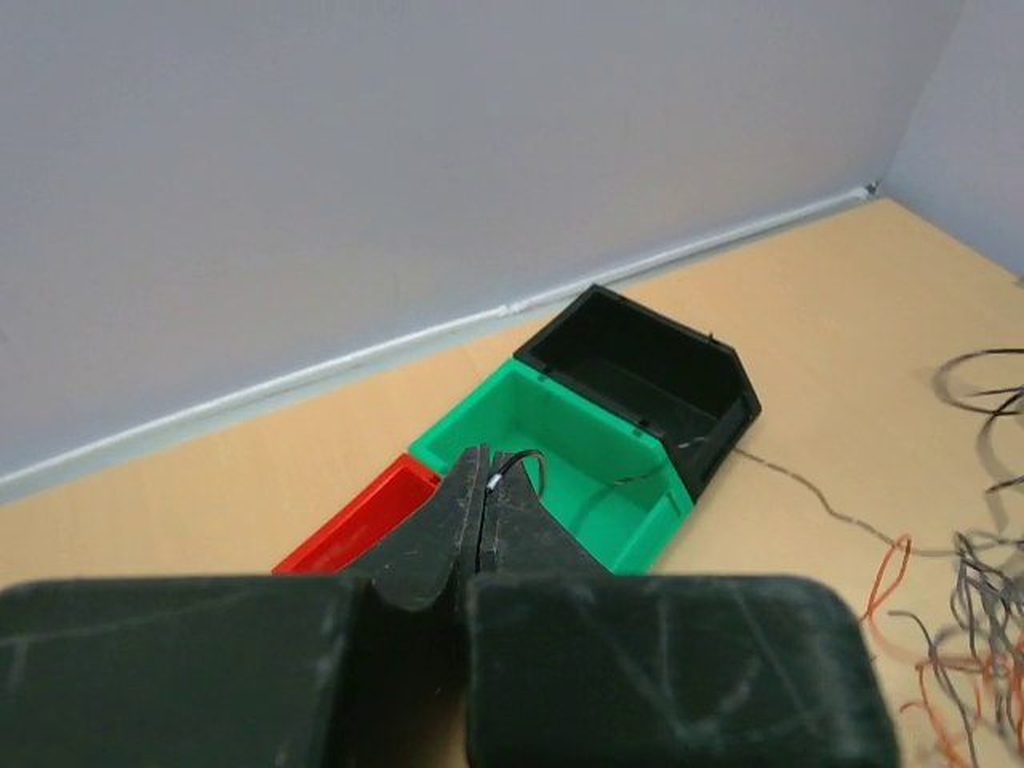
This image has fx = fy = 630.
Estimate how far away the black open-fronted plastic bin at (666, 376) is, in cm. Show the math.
Actual size ~ 18.3 cm
Opposite edges: (566, 307), (736, 442)
Apparent size = sqrt((736 - 566)**2 + (442 - 307)**2) = 217 px
Depth = focal length * actual size / apparent size = 630 * 18.3 / 217 = 53.1 cm
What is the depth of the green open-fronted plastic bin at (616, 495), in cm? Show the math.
Actual size ~ 18.7 cm
Opposite edges: (458, 405), (677, 529)
Apparent size = sqrt((677 - 458)**2 + (529 - 405)**2) = 252 px
Depth = focal length * actual size / apparent size = 630 * 18.7 / 252 = 46.8 cm
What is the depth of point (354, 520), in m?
0.423
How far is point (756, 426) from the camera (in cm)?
56.0
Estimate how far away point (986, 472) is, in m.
0.523
